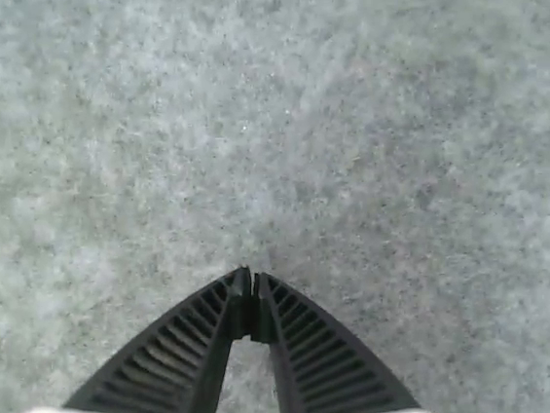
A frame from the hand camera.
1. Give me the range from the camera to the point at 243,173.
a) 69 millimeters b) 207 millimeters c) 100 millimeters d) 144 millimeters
d
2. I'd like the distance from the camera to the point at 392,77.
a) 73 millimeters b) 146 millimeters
b
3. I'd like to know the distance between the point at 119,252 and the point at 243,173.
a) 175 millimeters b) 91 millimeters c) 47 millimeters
c
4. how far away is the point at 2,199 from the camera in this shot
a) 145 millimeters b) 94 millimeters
a
